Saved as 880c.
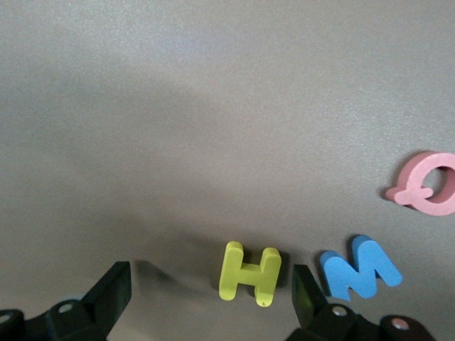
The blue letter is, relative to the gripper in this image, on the right.
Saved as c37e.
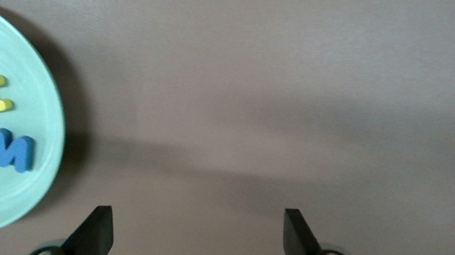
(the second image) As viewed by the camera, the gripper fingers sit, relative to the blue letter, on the right.
